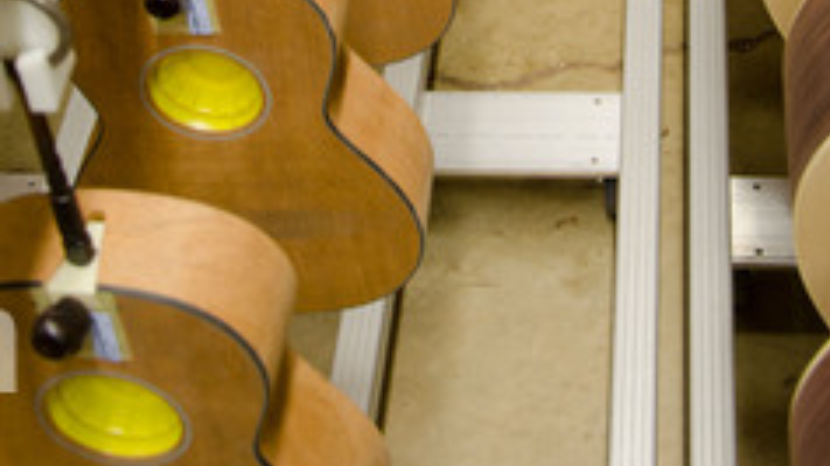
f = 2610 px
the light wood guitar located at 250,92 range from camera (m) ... 2.17
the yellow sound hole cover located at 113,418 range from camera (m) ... 2.00
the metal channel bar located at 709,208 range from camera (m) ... 2.69
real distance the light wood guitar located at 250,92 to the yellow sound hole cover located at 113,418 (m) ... 0.31
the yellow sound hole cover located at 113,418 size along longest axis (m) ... 0.11
